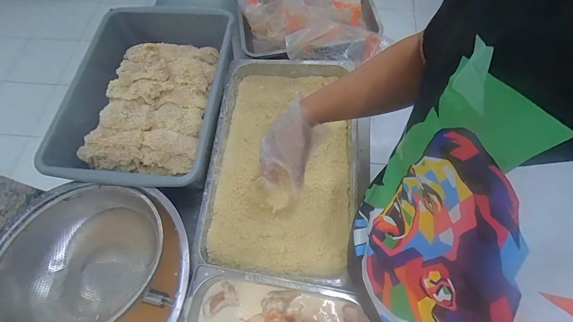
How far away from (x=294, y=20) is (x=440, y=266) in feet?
2.208

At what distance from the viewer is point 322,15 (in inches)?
29.49

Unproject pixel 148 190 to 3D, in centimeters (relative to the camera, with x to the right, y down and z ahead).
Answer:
(-26.1, 5.6, 52.2)

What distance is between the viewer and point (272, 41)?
767mm

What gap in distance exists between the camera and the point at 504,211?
178 mm

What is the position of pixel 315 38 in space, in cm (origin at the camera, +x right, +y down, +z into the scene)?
(7.5, -32.1, 71.8)

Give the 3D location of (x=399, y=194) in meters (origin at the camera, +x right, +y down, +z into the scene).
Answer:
(0.126, 0.037, 0.306)

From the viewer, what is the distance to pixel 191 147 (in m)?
0.590

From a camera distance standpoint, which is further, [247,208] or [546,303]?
[247,208]

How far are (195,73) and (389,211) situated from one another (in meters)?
0.554

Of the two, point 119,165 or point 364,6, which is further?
point 364,6

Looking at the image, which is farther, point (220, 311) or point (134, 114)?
point (134, 114)

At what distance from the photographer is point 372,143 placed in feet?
2.144

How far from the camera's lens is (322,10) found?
75.9 cm

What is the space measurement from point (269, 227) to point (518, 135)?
0.466 meters

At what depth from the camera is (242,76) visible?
28.66 inches

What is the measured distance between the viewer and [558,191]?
0.151 m

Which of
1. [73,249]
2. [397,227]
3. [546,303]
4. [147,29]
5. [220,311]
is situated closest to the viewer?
[546,303]

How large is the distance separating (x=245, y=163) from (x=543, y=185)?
1.814ft

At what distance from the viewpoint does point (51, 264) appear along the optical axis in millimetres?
523

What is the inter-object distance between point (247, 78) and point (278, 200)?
354mm

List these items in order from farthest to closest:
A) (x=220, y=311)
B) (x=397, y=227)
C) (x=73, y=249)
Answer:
(x=73, y=249), (x=220, y=311), (x=397, y=227)

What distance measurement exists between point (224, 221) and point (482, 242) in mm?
477
